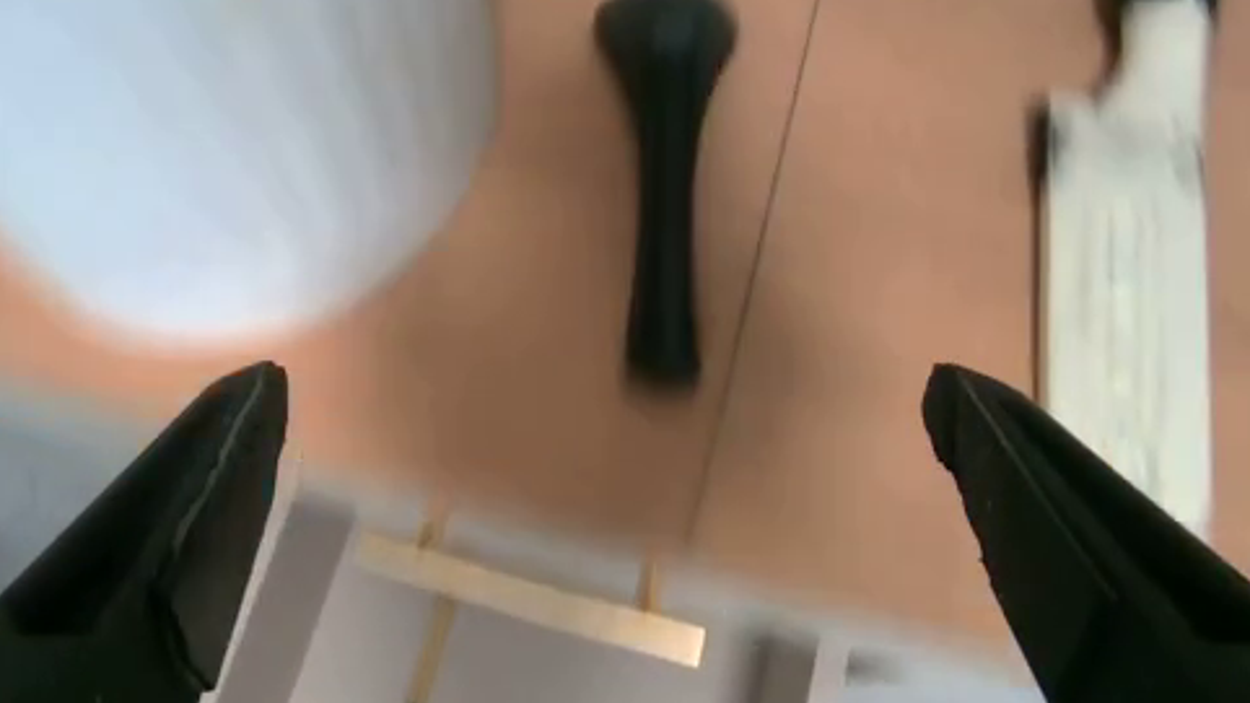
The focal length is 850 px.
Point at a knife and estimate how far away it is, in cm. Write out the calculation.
Location: (1139, 278)
Edge pixels: (1032, 236), (1203, 238)
Span in the image = √((1203 − 1032)² + (238 − 236)²) = 171 px
Actual span ≈ 4.6 cm
Depth = focal length × actual span / span in the image = 850 × 4.6 / 171 = 22.9 cm
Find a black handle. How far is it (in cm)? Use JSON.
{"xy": [660, 175], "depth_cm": 22.7}
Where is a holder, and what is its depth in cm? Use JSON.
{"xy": [216, 120], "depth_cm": 17.2}
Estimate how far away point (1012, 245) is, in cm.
22.8
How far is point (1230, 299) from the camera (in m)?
0.226
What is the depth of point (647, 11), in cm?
23.9
